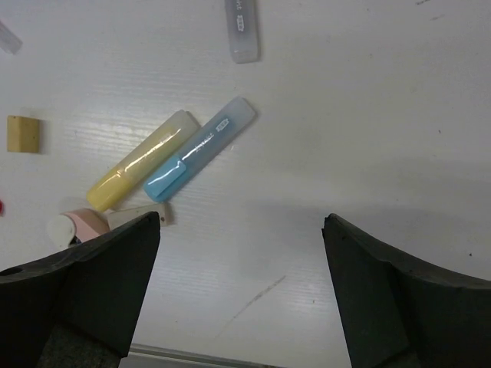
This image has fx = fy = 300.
Can you tell me the distance from the gripper's fingers to the yellow marker at (x=174, y=132) in centimetres?
14.4 cm

